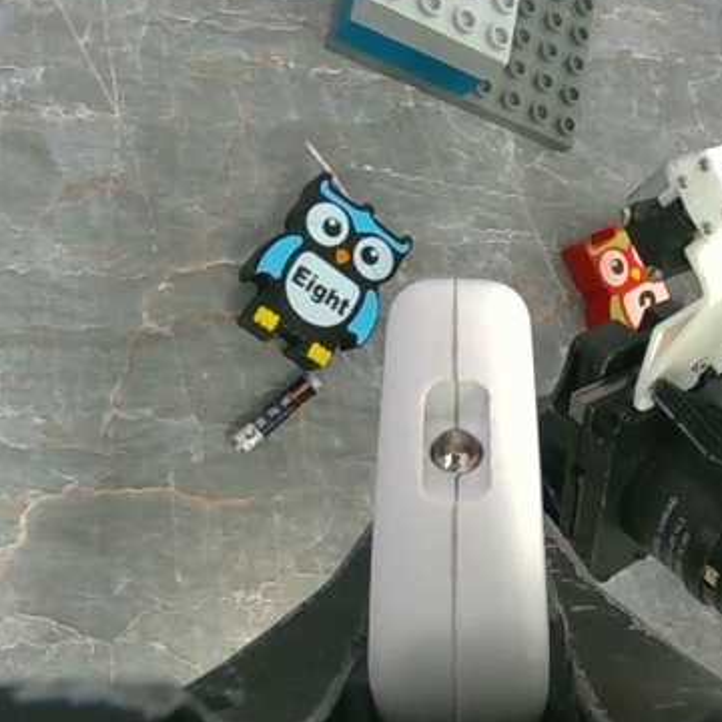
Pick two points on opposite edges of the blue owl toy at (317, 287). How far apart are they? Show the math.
Real size ≈ 6.4 cm
Edges: (279, 336), (374, 216)
Apparent size = √((374 − 279)² + (336 − 216)²) = 153 px
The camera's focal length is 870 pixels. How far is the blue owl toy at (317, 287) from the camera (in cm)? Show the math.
Distance from the camera = focal length × real size / apparent size = 870 × 6.4 / 153 = 36.4 cm
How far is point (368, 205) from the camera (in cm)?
35.5
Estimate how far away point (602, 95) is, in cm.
44.4
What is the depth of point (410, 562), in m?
0.081
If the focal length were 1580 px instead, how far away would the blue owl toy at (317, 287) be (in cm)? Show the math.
Distance from the camera = focal length × real size / apparent size = 1580 × 6.4 / 153 = 66.1 cm
